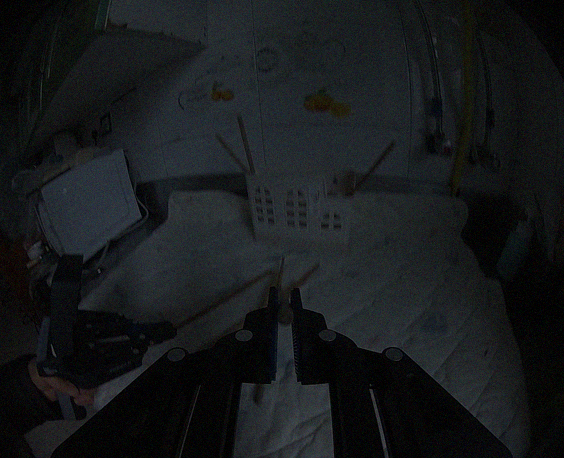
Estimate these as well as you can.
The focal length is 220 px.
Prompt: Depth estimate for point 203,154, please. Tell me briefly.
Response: 52.0 centimeters.

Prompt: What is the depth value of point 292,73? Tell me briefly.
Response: 36.0 centimeters from the camera.

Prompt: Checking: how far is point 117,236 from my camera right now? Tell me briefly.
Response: Somewhere near 52.5 centimeters.

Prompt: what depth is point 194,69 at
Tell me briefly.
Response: Approximately 39.0 centimeters.

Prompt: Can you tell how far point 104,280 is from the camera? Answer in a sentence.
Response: It's 35.1 centimeters away.

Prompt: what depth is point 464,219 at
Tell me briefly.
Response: 37.0 centimeters, roughly.

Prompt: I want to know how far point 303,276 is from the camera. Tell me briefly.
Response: 34.5 centimeters from the camera.

